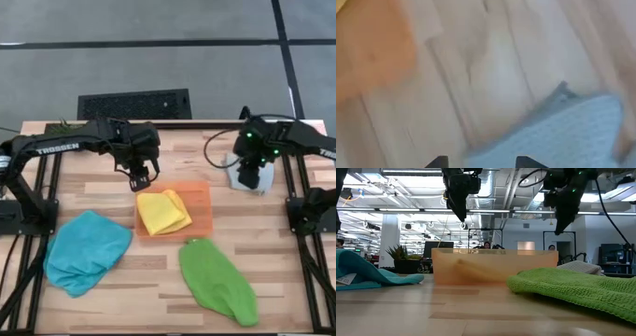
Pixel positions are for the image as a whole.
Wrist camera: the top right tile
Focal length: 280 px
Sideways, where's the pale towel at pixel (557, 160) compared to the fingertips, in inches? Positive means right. 2.8
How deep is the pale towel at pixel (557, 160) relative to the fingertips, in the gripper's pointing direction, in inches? 4.1
